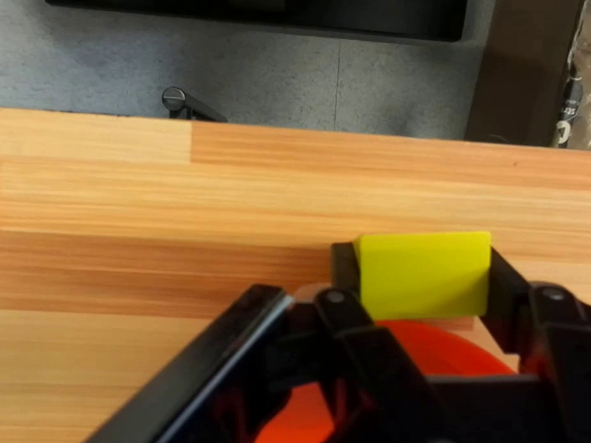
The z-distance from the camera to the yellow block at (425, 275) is 146mm.
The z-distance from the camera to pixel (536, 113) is 447mm.
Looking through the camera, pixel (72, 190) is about 191mm away.
